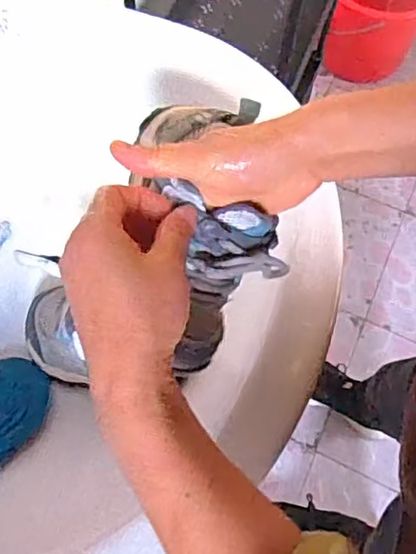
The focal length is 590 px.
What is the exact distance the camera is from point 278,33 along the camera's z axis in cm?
85.2

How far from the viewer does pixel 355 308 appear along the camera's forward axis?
124.8 cm

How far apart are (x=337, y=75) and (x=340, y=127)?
1.265 m

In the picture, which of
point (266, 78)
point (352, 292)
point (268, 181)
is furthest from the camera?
point (352, 292)

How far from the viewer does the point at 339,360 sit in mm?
1228

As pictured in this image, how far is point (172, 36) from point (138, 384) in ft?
1.306

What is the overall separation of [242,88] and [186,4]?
1.402 feet

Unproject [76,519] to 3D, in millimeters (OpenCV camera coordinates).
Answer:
(-87, 159, 411)

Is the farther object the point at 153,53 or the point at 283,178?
the point at 153,53

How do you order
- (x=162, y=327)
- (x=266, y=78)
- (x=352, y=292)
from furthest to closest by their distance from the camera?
(x=352, y=292) → (x=266, y=78) → (x=162, y=327)

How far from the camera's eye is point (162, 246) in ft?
0.997

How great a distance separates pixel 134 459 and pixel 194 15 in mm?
789

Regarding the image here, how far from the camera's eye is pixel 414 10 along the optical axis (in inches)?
49.65

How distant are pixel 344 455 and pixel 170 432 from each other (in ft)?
3.221

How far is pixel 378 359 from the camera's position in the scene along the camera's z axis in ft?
4.023

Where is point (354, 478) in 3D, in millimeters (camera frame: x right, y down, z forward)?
(274, 372, 1145)

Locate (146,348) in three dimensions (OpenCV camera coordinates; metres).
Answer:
(-0.028, 0.032, 0.274)

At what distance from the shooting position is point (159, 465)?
0.259 meters

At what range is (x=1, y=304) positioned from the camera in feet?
1.814

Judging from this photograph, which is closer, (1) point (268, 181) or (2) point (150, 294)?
(2) point (150, 294)

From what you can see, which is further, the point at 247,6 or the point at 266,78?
the point at 247,6

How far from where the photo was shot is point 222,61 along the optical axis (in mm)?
535

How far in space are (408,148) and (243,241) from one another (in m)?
0.105
